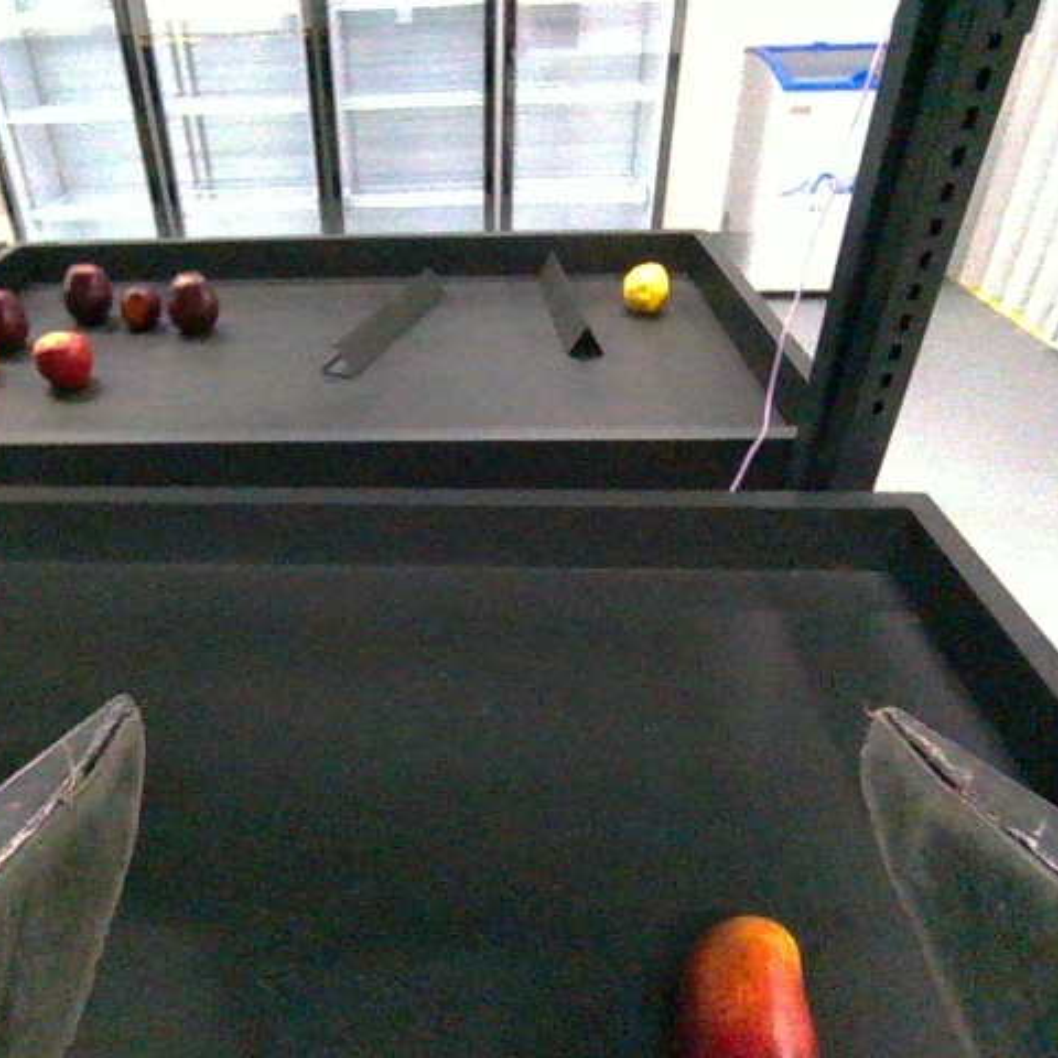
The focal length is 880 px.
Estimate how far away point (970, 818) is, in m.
0.08
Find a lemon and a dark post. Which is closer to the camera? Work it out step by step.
Lemon: at (644, 285), depth ≈ 127.1 cm
Dark post: at (891, 219), depth ≈ 63.3 cm
Compare the depths: 63.3 < 127.1
Closer to the camera: dark post
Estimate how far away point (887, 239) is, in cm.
64.1
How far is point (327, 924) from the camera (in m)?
0.51
